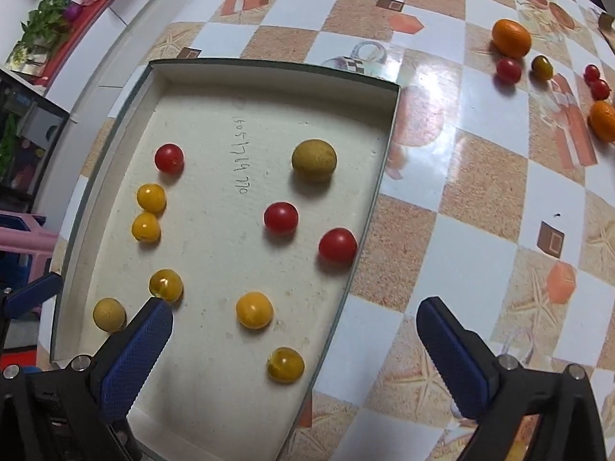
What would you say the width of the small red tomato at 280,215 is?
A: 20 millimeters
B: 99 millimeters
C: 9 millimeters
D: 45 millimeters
A
